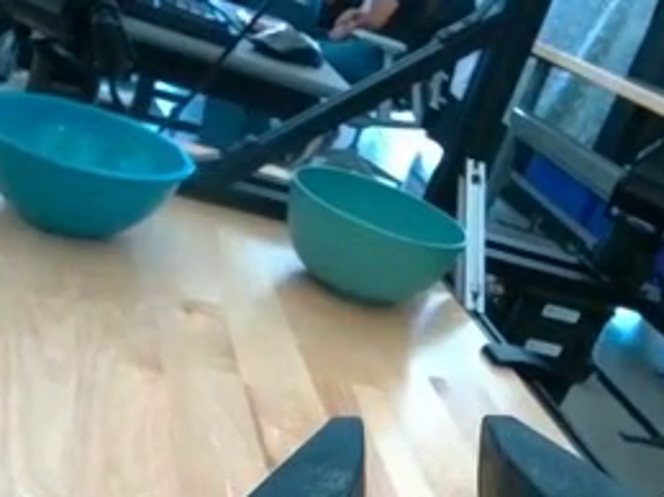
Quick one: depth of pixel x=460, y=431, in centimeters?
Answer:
approximately 51.1 centimeters
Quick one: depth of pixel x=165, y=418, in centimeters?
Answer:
approximately 41.9 centimeters
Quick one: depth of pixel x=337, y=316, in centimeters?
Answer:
approximately 60.9 centimeters
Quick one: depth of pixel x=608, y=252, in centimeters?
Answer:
approximately 91.1 centimeters
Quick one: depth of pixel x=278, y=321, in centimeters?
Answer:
approximately 56.6 centimeters
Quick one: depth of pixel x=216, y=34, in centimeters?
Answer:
approximately 111.0 centimeters
